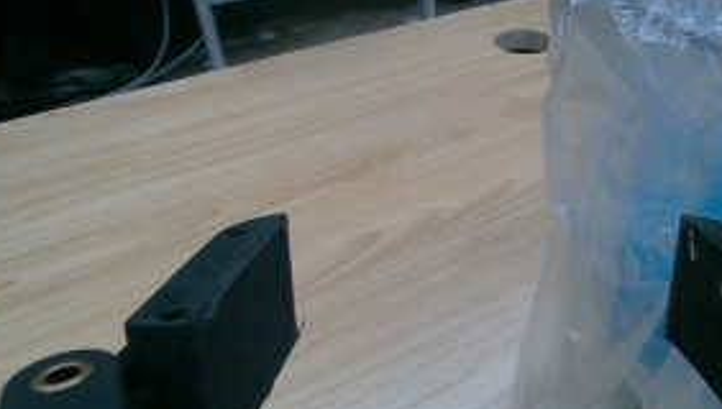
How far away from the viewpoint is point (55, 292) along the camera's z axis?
27.8 cm

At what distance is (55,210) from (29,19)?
69.68 inches

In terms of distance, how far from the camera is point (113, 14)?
5.946ft

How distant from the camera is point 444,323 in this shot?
23.8 cm

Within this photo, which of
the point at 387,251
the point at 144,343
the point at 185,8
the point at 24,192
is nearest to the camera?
the point at 144,343

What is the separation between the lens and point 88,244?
0.30 m

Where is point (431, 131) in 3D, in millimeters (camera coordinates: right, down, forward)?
(46, -47, 355)

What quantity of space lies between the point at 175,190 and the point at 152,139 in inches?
2.55

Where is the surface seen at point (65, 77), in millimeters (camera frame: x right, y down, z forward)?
(-928, -400, 1893)

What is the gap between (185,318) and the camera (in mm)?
69

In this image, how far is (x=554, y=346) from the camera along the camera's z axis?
217 millimetres

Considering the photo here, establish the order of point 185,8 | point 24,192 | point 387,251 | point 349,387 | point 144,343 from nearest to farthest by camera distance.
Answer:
point 144,343 → point 349,387 → point 387,251 → point 24,192 → point 185,8

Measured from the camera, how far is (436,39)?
1.523ft

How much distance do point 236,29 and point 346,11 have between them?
409 mm

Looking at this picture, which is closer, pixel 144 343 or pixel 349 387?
pixel 144 343

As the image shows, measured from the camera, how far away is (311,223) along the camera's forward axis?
0.977 ft

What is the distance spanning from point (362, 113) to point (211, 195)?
11.5 cm

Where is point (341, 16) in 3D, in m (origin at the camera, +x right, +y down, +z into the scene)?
(-0.065, -0.703, 2.122)

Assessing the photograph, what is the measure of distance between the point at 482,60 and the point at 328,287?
25.0cm

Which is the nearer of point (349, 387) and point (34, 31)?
point (349, 387)

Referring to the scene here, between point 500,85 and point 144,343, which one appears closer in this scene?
point 144,343

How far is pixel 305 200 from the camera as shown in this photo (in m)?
0.31

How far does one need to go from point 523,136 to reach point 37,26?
1888 mm
